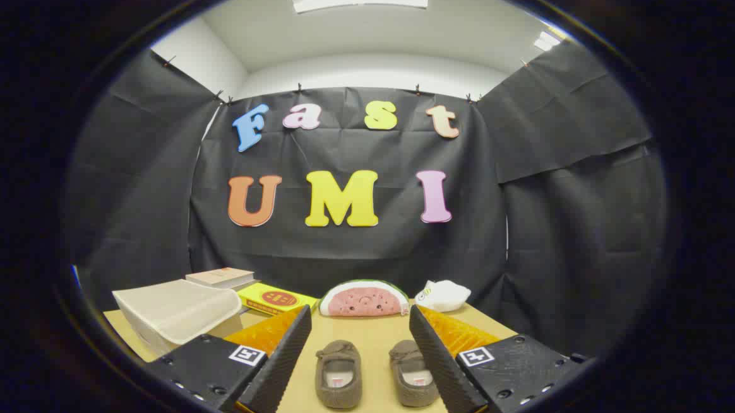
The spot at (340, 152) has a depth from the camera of 102.8 centimeters.
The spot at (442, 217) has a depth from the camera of 97.5 centimeters.
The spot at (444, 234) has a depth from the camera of 97.0 centimeters.
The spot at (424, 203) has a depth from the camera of 98.9 centimeters.
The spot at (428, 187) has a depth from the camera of 100.4 centimeters.
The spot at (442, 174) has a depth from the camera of 101.6 centimeters.
